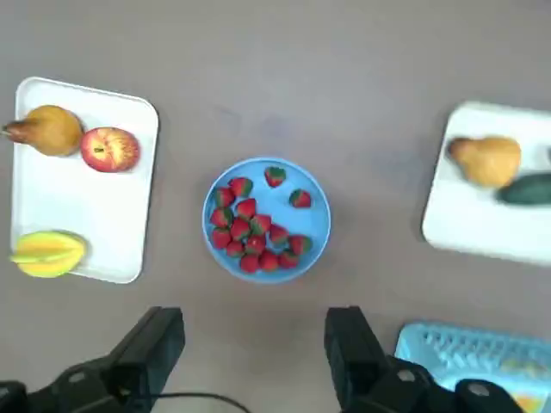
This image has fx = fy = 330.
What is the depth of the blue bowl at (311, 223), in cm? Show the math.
Physical size ≈ 19.8 cm
Edge pixels: (202, 220), (330, 220)
Apparent size = 330 − 202 = 128 px
Depth = focal length × physical size ÷ apparent size = 330 × 19.8 ÷ 128 = 51.0 cm
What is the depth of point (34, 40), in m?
0.50
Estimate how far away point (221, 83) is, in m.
0.50
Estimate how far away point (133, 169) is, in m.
0.53
